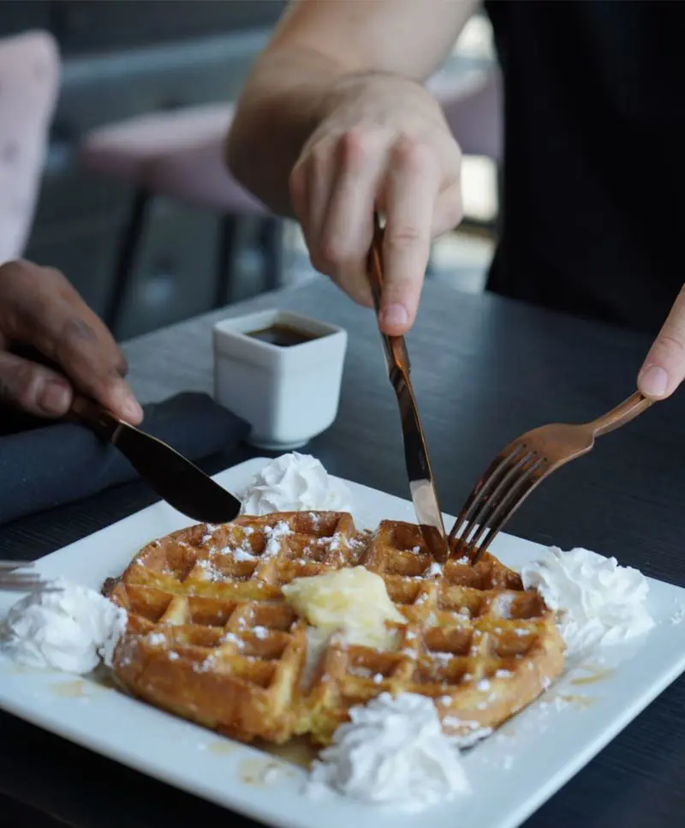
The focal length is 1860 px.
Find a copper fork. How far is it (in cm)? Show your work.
Pixel: (527, 474)
Edges: (449, 543), (637, 392)
Span in pixels = √((637 - 449)² + (543 - 392)²) = 241 px
Physical span ≈ 10.7 cm
Depth = focal length × physical span / span in pixels = 1860 × 10.7 / 241 = 82.6 cm
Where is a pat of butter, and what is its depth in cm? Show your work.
Pixel: (347, 605)
Edges: (286, 585), (405, 623)
Span in pixels = √((405 - 286)² + (623 - 585)²) = 125 px
Physical span ≈ 5.0 cm
Depth = focal length × physical span / span in pixels = 1860 × 5.0 / 125 = 74.4 cm
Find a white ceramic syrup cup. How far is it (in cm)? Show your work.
Pixel: (280, 377)
Edges: (229, 319), (324, 429)
Span in pixels = √((324 - 229)² + (429 - 319)²) = 145 px
Physical span ≈ 7.7 cm
Depth = focal length × physical span / span in pixels = 1860 × 7.7 / 145 = 98.8 cm
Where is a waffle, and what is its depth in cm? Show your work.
Pixel: (265, 645)
Edges: (128, 618), (560, 642)
Span in pixels = √((560 - 128)² + (642 - 618)²) = 433 px
Physical span ≈ 17.0 cm
Depth = focal length × physical span / span in pixels = 1860 × 17.0 / 433 = 73.0 cm
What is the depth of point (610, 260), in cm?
132.1
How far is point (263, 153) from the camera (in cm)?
117.8
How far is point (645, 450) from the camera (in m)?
0.996
